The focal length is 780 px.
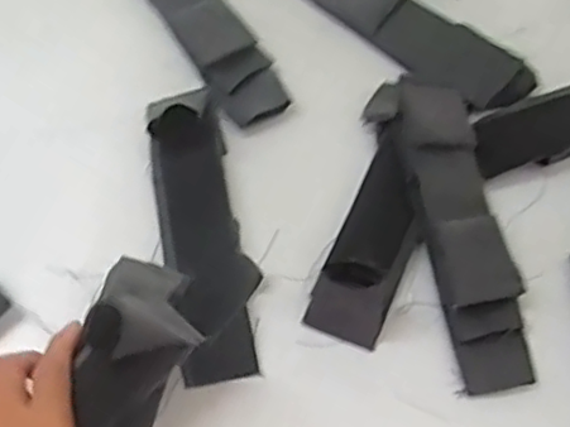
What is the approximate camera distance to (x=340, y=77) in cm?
54.8

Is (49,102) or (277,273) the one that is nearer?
(277,273)

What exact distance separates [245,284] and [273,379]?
5.9 cm

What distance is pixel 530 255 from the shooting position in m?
0.48

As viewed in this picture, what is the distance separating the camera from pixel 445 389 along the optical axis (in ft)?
1.49

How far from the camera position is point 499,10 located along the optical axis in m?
0.59

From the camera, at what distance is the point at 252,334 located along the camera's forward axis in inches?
18.29

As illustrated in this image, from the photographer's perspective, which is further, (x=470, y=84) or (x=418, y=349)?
(x=470, y=84)

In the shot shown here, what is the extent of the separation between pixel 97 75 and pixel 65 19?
0.05 metres

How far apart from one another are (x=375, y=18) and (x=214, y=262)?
219mm

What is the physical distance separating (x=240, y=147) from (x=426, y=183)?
0.13 m

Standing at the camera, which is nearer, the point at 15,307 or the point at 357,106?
the point at 15,307

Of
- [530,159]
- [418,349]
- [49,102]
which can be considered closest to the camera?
[418,349]

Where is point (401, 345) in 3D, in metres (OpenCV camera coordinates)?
(0.069, 0.078, 0.465)

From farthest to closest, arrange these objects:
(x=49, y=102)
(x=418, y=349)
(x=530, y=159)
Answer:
(x=49, y=102), (x=530, y=159), (x=418, y=349)

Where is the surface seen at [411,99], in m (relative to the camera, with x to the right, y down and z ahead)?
(0.080, -0.073, 0.500)

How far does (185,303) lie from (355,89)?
0.19m

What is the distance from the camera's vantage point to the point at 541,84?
0.55 meters

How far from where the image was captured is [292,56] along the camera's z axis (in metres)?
0.56

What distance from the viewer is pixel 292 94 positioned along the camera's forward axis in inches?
21.29

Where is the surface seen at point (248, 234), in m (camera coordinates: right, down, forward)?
(-0.023, 0.013, 0.498)

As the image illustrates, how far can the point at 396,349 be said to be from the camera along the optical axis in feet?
1.52

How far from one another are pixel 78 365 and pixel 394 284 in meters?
0.19
